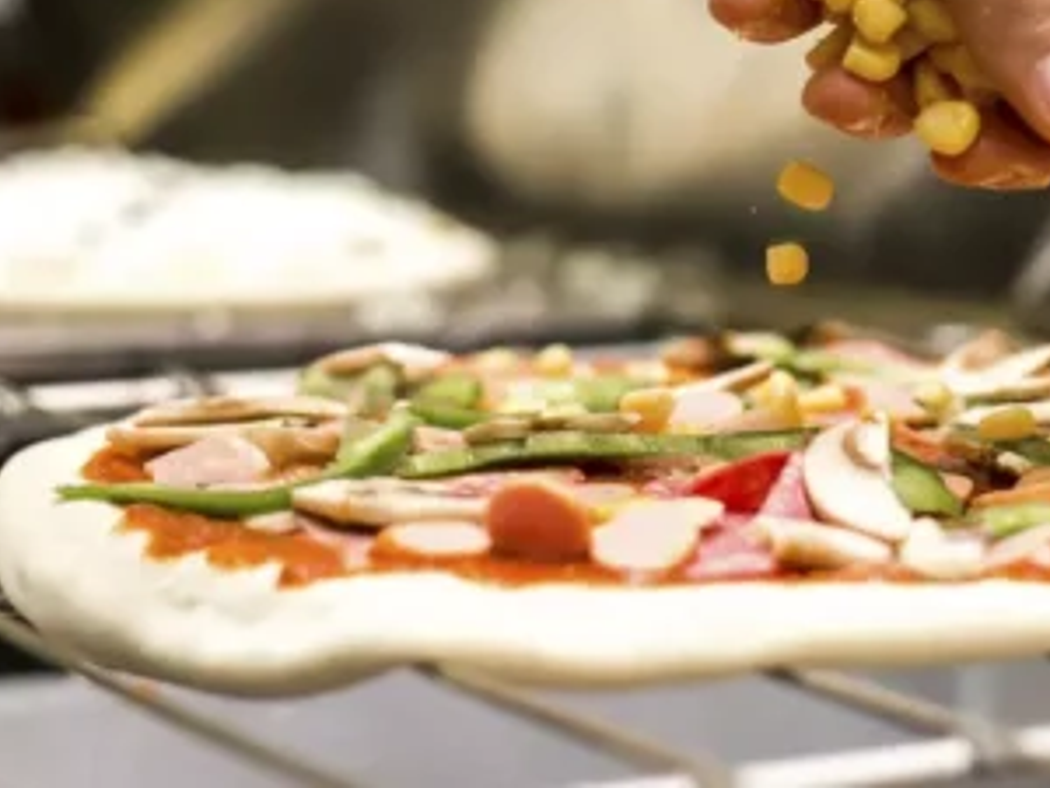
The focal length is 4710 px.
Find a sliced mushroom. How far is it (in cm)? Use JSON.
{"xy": [194, 436], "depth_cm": 89.0}
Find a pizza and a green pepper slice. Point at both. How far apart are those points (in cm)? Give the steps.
Pizza: pixel (701, 516), depth ≈ 81.2 cm
Green pepper slice: pixel (593, 450), depth ≈ 85.4 cm
Gap across the image ≈ 2.1 cm
Depth gap = 85.4 − 81.2 = 4.2 cm
Total distance = √(gap across the image² + depth gap²) = √(2.1² + 4.2²) = 4.7 cm
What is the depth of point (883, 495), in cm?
81.9
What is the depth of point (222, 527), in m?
0.824
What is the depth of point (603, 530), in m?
0.804
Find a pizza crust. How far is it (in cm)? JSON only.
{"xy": [649, 621], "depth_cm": 75.4}
